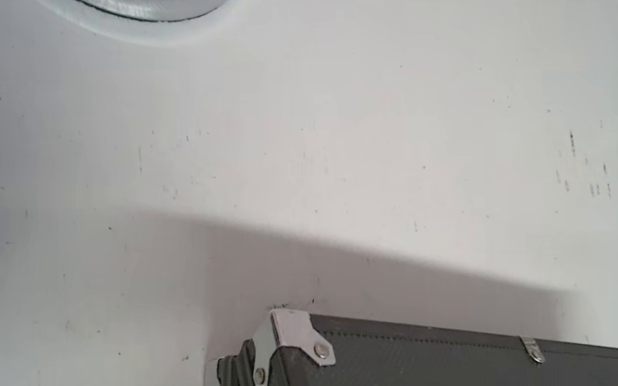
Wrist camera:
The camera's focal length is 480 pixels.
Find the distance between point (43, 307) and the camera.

172 mm

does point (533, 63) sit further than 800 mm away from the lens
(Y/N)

N

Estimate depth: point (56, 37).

208 mm

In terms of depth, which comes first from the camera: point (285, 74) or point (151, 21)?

point (151, 21)

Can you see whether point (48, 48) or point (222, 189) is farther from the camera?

point (222, 189)

